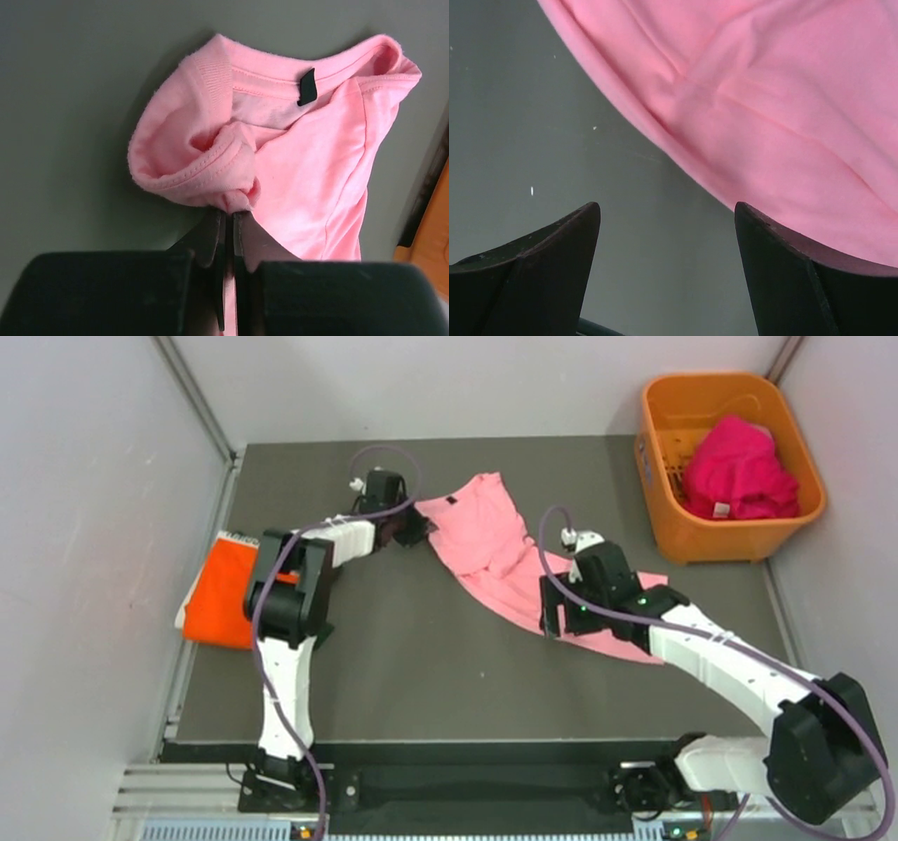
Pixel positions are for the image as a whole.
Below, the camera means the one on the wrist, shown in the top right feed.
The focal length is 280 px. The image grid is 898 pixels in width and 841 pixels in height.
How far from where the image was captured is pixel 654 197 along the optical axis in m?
0.237

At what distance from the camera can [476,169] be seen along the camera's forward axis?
26.4cm

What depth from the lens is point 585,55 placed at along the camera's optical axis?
0.705 feet

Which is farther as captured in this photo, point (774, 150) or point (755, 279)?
point (774, 150)

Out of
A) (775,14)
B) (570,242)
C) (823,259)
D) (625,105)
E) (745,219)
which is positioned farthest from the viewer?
(625,105)

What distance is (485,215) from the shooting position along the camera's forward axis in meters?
0.274

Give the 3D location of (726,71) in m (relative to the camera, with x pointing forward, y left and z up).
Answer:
(0.200, -0.039, 0.072)

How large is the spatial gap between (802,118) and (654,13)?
0.438 ft

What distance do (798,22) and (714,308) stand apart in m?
0.242

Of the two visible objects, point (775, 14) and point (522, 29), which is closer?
point (775, 14)

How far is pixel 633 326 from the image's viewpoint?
0.891 ft

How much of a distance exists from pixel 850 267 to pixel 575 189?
0.738 feet

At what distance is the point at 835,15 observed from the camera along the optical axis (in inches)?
7.18

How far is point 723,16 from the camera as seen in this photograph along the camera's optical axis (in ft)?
0.635

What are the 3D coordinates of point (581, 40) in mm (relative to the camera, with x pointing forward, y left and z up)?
(213, 71, 102)

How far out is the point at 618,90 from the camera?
0.713 ft

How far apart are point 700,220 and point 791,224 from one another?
0.240ft
